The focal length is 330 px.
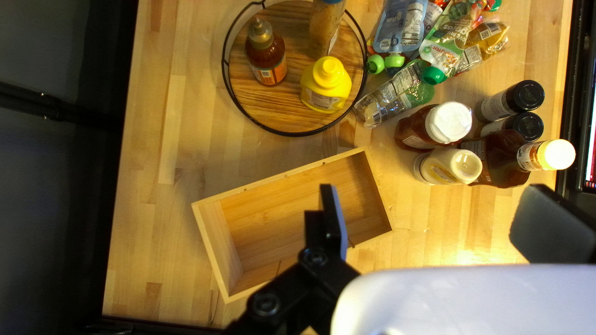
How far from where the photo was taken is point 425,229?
567 mm

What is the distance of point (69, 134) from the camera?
66.2cm

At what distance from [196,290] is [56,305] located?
1.080ft

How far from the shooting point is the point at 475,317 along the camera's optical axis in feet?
0.22

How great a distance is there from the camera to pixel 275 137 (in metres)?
0.57

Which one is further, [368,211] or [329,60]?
[368,211]

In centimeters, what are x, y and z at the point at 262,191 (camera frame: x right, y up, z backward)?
(-5.8, -3.1, -56.2)

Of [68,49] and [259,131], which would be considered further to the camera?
[68,49]

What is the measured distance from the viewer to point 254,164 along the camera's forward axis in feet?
1.89

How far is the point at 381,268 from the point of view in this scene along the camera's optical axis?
0.57 m

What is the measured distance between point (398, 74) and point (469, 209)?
0.26 m

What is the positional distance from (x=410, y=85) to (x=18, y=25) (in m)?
0.66

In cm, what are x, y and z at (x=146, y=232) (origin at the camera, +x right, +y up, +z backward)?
(-26.5, -10.4, -57.7)

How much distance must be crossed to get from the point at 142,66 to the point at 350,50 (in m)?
0.37

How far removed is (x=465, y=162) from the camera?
0.43m

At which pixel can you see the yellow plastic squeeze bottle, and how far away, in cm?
(326, 80), 41.2 cm

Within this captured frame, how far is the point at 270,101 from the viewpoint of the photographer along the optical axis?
55.2cm
